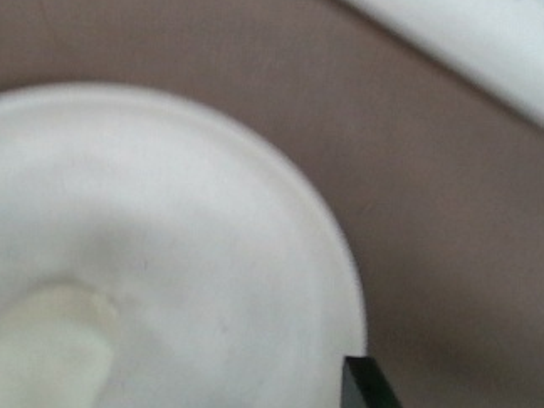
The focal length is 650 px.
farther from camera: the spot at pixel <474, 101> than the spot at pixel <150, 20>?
Yes.
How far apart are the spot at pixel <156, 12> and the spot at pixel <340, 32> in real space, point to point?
Approx. 6.7 cm.
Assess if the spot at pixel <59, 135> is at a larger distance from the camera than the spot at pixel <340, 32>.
No.
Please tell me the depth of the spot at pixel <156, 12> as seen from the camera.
Approx. 21.9 cm.
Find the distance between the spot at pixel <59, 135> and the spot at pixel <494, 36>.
Approx. 16.4 cm.
